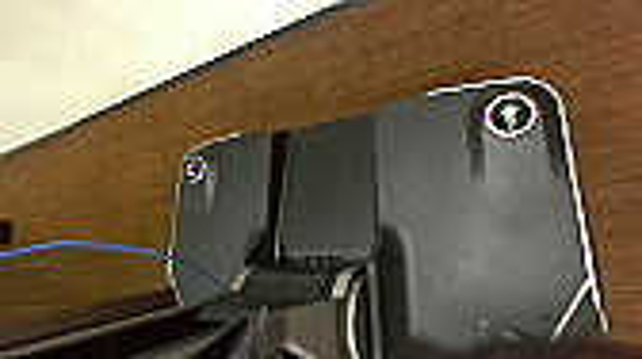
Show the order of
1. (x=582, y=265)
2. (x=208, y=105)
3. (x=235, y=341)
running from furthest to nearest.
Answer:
(x=208, y=105), (x=582, y=265), (x=235, y=341)

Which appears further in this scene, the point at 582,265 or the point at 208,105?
the point at 208,105

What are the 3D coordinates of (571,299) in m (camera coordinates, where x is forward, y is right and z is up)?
(0.370, 0.269, -0.130)

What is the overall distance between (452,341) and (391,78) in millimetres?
576

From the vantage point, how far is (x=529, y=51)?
2.227 ft

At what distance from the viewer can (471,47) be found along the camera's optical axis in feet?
2.386

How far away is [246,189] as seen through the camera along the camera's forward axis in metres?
0.611

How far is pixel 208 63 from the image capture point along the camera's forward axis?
3.397 ft

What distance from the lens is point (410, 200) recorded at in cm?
46.2

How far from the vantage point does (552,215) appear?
0.393m

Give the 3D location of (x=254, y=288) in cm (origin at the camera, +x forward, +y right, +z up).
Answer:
(44.0, -8.4, -13.9)

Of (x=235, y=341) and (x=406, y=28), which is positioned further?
(x=406, y=28)

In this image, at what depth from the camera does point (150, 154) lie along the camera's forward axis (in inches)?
45.07

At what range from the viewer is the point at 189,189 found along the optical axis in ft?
2.231

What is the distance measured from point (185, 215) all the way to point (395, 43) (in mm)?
598

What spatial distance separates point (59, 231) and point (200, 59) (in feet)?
2.950

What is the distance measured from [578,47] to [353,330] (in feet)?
2.154

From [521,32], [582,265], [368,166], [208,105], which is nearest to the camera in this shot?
[582,265]

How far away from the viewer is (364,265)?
43.3cm

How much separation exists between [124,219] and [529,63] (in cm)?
120.5

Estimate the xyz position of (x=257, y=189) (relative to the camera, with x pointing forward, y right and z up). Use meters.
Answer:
(0.598, -0.108, -0.017)

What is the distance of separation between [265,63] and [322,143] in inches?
19.15
